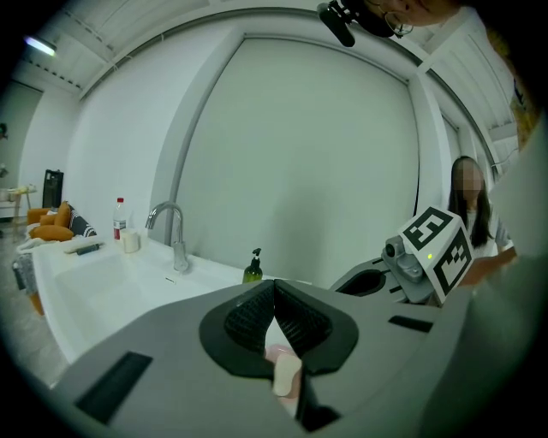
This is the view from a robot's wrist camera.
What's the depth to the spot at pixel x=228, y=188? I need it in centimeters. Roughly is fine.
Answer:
about 67 cm
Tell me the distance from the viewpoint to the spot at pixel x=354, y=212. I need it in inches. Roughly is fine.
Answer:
about 27 in
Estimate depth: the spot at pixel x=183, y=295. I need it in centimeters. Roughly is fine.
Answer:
about 35 cm
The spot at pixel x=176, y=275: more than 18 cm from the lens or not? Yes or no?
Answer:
yes
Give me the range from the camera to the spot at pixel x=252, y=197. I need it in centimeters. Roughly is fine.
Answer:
about 67 cm
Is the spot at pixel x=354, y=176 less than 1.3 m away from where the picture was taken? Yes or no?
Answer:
yes
